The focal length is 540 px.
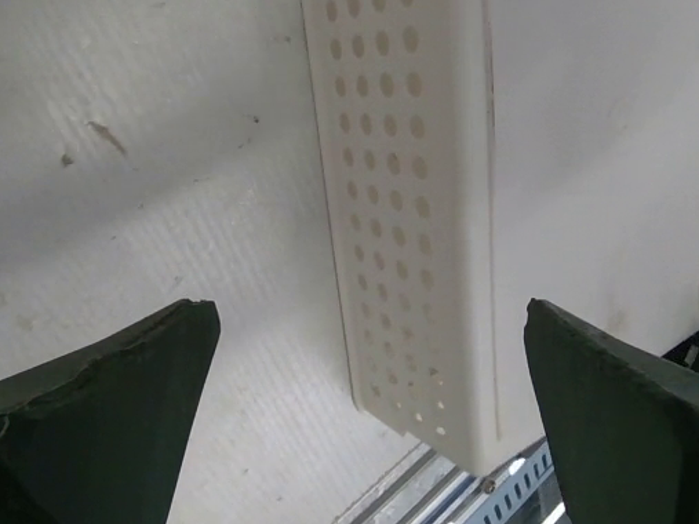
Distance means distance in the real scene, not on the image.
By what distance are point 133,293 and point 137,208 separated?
0.03m

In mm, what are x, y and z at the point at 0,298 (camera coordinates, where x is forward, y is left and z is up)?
(188, 120, -13)

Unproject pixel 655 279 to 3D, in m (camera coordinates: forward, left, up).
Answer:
(0.263, -0.152, -0.009)

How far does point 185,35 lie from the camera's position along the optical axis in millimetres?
197

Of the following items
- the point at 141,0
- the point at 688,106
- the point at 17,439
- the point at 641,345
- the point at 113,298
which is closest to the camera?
the point at 17,439

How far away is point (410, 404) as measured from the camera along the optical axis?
0.813 ft

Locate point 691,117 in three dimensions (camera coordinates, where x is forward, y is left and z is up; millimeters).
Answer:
(246, -161, 68)

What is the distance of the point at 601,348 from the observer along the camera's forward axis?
0.338 ft

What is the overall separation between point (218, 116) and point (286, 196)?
0.146ft

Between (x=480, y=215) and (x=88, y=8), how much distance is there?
149 millimetres

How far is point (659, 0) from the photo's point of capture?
0.21 meters

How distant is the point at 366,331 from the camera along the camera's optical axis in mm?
262

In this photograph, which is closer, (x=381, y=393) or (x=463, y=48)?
(x=463, y=48)

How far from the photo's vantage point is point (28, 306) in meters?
0.19

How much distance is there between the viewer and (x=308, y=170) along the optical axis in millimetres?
238

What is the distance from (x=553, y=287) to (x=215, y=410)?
0.509 ft

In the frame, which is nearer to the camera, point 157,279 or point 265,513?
point 157,279

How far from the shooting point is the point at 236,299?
0.24 metres

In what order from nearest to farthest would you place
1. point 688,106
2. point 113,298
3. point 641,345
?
1. point 113,298
2. point 688,106
3. point 641,345

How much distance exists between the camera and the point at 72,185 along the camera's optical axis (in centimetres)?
19.1

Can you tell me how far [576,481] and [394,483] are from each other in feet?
0.77

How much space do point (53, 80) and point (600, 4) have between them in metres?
0.19

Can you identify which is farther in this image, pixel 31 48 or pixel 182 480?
pixel 182 480
